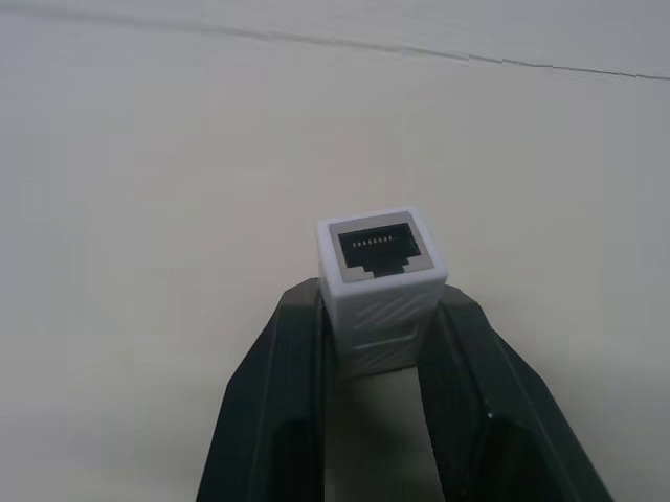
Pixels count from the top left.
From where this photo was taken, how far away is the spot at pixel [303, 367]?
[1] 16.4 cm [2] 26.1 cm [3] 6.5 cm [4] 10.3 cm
[3]
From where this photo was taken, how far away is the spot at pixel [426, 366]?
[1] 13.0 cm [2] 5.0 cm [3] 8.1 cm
[3]
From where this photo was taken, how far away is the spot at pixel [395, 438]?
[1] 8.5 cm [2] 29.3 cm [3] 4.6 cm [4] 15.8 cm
[1]
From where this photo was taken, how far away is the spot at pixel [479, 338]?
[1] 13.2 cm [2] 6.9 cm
[2]
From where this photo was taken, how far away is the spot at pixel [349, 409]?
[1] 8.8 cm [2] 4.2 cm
[1]
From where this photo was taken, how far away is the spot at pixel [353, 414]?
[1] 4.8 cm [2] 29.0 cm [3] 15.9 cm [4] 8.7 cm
[4]
